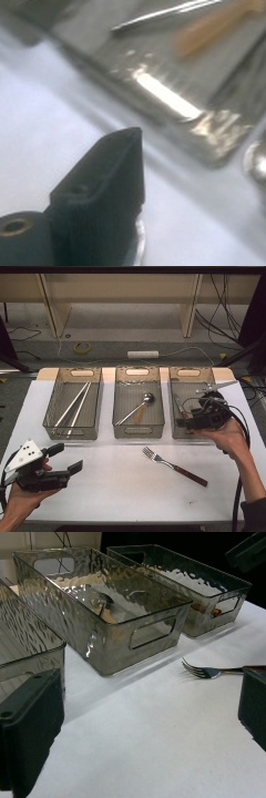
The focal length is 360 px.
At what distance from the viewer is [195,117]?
0.169m

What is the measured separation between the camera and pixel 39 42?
1.118 ft

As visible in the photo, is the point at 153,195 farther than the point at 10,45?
No

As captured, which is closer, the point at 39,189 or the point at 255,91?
the point at 255,91

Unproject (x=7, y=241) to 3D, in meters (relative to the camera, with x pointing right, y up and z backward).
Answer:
(-0.021, -0.018, -0.068)

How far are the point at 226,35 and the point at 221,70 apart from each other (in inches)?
1.26

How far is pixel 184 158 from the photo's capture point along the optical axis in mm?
245

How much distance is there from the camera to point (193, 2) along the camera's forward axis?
0.980 feet

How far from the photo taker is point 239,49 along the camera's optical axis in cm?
26.3

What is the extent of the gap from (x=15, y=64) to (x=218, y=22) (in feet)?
0.586

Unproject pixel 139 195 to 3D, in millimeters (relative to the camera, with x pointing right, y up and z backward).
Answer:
(2, -16, -98)

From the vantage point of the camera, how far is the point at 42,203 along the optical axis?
0.895 feet

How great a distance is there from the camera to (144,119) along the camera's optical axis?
0.266 metres

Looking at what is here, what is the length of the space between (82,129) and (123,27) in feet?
0.308

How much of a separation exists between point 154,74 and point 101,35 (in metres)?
0.061

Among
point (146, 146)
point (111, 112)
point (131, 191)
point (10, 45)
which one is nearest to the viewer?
point (131, 191)

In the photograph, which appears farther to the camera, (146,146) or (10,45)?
(10,45)

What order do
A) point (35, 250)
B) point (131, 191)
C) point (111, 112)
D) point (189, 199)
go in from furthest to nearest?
point (111, 112) → point (189, 199) → point (131, 191) → point (35, 250)

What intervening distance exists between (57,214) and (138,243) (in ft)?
0.564

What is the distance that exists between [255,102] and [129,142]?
0.457 feet

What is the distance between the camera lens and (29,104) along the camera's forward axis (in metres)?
0.316

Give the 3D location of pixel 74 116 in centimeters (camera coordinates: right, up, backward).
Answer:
(-4.2, 1.3, -29.5)

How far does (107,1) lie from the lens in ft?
0.965
